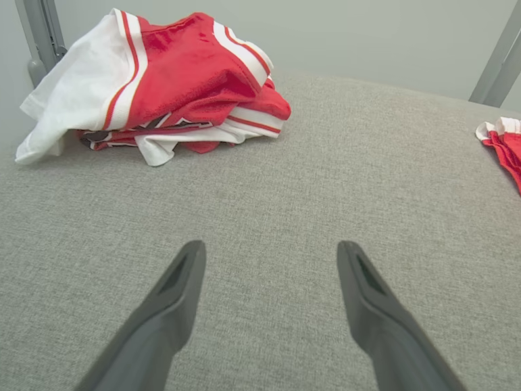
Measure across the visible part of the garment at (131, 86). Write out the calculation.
Physical size ≈ 19.3 cm
Endpoints: (38, 85), (273, 89)
Size in pixels = √((273 − 38)² + (89 − 85)²) = 235 px
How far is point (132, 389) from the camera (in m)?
0.064
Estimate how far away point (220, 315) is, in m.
0.179
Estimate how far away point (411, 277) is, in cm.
20.0
